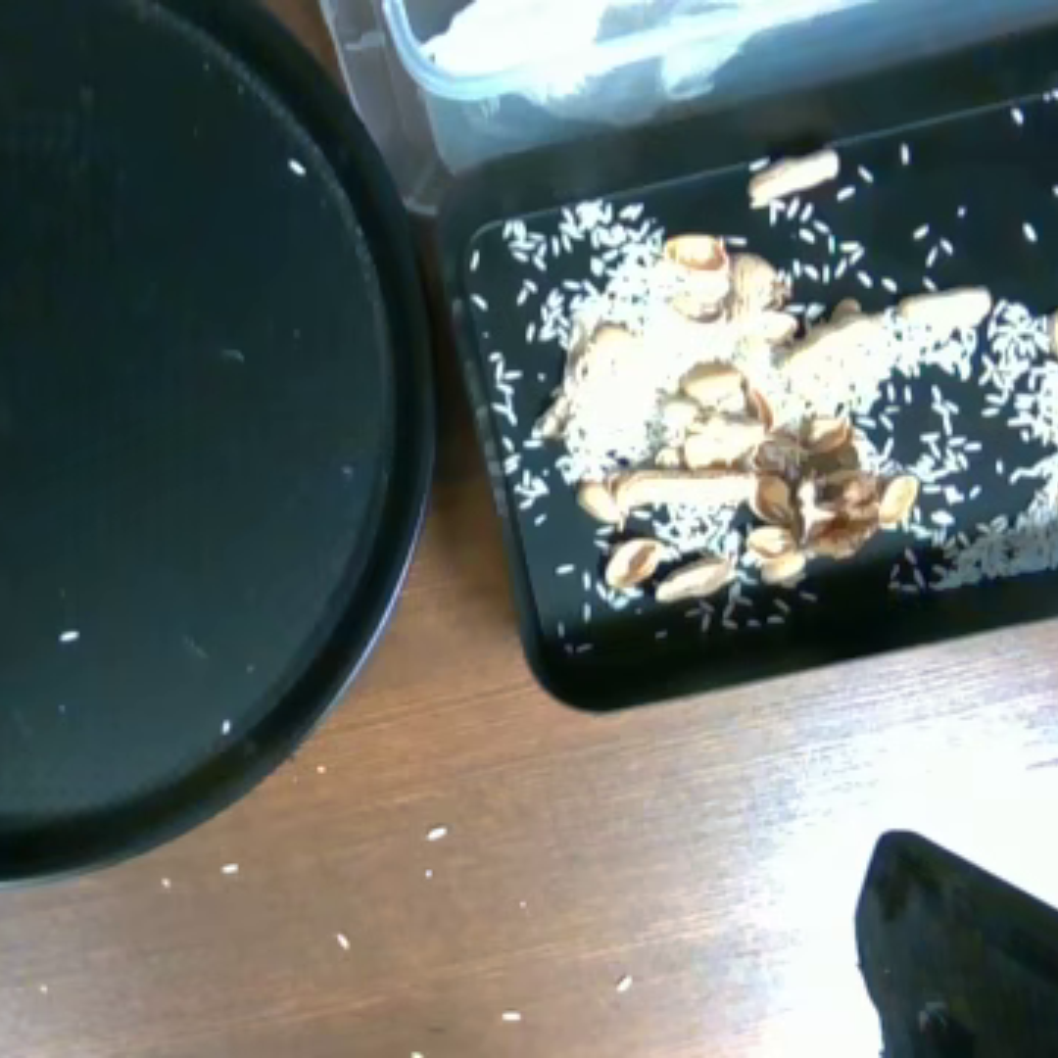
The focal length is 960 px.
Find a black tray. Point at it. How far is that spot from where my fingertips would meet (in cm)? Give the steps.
Where the fingertips would meet: pixel (398, 876), depth ~ 9.5 cm
Black tray: pixel (1000, 113), depth ~ 34.2 cm
Ahead = object depth - fingertip depth = 34.2 - 9.5 = 24.7 cm
Right of the fingertips ~ 21.7 cm
Down from the fingertips ~ -18.4 cm
Straight-line distance = sqrt(ahead**2 + right**2 + down**2) = sqrt(24.7**2 + 21.7**2 + (-18.4)**2) = 37.7 cm
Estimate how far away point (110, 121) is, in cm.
35.7
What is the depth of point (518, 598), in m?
0.33
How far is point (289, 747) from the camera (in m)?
0.35
